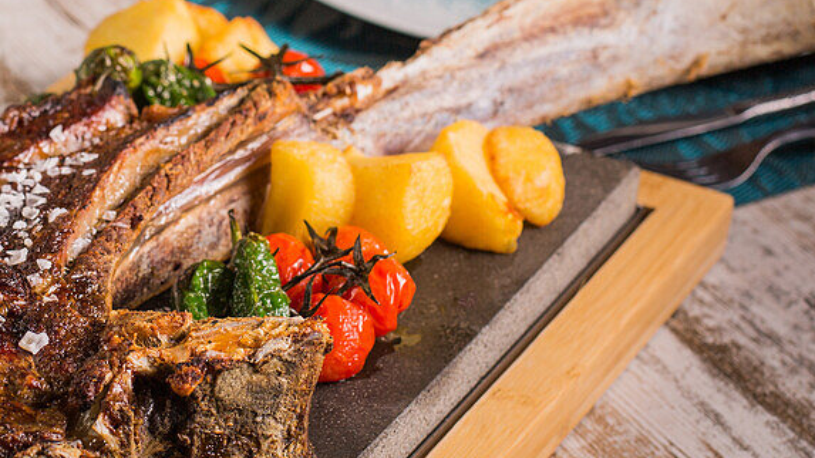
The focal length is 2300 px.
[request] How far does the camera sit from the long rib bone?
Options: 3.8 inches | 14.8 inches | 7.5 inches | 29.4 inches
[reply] 29.4 inches
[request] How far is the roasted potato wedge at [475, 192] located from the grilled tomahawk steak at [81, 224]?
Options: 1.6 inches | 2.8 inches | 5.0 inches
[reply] 5.0 inches
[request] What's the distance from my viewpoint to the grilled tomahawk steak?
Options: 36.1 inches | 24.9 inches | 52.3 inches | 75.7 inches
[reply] 24.9 inches
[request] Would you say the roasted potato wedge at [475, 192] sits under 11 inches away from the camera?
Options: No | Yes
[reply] No
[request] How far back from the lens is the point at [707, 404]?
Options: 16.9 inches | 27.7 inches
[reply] 27.7 inches
